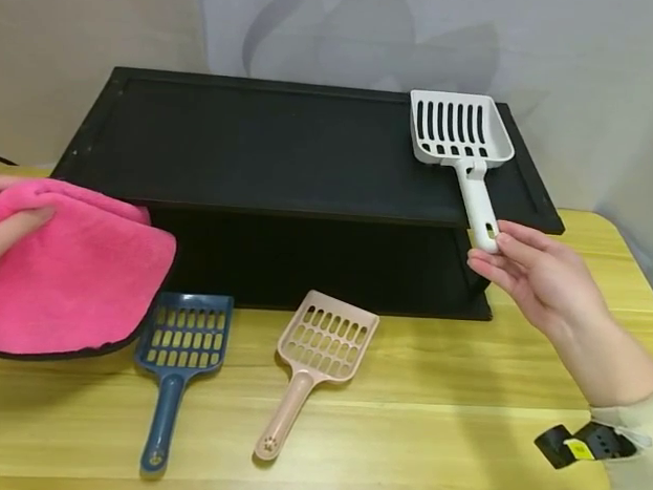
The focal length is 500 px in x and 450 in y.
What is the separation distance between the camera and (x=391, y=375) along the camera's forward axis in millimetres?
540

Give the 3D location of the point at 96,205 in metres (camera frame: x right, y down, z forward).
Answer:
(-0.175, -0.034, 0.382)

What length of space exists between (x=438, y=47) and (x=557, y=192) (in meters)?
0.319

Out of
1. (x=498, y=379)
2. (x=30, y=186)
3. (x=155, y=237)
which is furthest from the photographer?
(x=498, y=379)

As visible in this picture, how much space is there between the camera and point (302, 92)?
0.599m

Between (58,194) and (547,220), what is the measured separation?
1.351ft

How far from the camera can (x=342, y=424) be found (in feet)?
1.652

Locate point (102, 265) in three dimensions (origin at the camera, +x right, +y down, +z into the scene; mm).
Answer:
(-181, 17, 410)

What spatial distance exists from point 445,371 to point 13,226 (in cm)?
43.5

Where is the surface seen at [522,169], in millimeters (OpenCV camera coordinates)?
(200, -86, 505)

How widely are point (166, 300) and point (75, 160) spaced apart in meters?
0.193

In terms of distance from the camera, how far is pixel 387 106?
599mm

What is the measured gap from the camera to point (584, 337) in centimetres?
34.8

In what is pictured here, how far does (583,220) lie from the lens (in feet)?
2.425

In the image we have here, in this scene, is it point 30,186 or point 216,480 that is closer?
point 30,186

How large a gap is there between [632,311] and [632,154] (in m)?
0.231

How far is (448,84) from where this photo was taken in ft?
1.885

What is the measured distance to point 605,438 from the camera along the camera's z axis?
33.8 cm

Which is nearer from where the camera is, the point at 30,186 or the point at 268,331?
the point at 30,186

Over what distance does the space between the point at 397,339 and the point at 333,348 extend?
7.5 cm

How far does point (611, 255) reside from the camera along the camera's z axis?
0.679 metres

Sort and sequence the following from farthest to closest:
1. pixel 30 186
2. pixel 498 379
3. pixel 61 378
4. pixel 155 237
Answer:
pixel 498 379
pixel 61 378
pixel 155 237
pixel 30 186

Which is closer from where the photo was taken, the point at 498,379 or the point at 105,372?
the point at 105,372
